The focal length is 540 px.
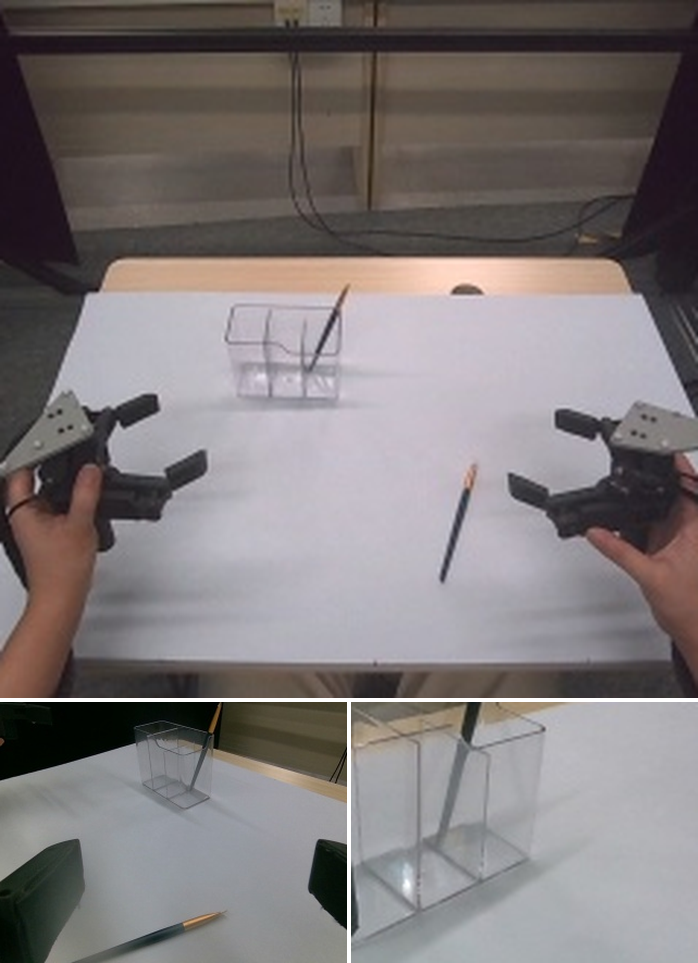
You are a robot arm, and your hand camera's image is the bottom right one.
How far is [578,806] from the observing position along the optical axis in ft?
1.30

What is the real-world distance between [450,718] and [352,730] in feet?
0.20

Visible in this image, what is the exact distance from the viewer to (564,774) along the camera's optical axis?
44.2 centimetres

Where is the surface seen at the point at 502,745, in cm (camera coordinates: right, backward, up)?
(-1.1, -26.9, 4.4)

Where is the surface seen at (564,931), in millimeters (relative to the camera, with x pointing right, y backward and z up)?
(21, -280, -51)

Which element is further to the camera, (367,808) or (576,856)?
(576,856)

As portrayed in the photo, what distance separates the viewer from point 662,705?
629 mm

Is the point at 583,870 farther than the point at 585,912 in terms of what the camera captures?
Yes

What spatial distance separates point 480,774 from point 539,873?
3.29 inches

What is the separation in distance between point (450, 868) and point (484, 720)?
9.2cm

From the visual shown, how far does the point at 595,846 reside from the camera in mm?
353

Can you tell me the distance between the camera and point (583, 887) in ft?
1.03

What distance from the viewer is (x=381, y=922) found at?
26.5cm

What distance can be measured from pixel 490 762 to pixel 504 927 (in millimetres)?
85

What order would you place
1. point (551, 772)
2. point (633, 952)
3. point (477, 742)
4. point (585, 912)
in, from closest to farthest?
1. point (633, 952)
2. point (585, 912)
3. point (477, 742)
4. point (551, 772)

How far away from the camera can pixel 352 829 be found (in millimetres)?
227

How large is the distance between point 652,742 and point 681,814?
0.467 feet

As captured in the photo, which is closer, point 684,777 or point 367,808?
point 367,808

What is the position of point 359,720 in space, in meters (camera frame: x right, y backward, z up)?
(-0.079, -0.259, 0.054)

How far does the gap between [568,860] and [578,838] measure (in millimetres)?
28

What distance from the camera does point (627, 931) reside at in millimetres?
284

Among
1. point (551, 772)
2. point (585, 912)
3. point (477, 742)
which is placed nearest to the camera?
point (585, 912)

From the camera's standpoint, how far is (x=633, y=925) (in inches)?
11.39
